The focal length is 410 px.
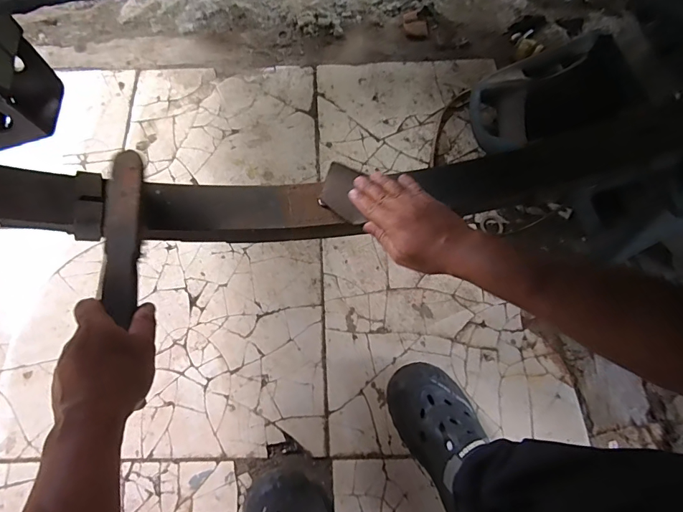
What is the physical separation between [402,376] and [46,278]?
63.8 cm

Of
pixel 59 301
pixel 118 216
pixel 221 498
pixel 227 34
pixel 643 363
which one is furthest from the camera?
pixel 227 34

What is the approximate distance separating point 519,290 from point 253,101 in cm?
69.4

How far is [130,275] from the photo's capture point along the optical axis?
380 millimetres

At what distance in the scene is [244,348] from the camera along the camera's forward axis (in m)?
0.68

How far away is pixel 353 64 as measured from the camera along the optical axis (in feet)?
3.01

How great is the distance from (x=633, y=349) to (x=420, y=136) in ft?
2.03

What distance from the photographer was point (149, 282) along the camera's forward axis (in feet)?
2.33

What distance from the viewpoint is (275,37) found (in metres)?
0.93

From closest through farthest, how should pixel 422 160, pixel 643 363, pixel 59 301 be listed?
pixel 643 363, pixel 59 301, pixel 422 160

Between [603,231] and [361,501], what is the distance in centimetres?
60.7

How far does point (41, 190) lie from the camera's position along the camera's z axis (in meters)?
0.40

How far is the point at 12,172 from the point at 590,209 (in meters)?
0.85

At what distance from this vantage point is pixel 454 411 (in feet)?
1.98

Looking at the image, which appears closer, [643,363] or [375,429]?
[643,363]

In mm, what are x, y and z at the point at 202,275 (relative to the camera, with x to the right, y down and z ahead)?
(-251, 36, 722)

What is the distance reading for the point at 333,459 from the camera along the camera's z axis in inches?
24.49

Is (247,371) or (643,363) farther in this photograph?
(247,371)

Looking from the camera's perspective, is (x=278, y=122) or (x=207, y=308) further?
(x=278, y=122)

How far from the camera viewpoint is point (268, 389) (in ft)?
2.17

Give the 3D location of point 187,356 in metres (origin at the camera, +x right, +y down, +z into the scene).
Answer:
(-0.259, 0.169, 0.671)

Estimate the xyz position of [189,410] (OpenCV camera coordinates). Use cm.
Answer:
(-24.2, 24.6, 63.7)

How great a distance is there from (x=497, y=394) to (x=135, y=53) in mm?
996
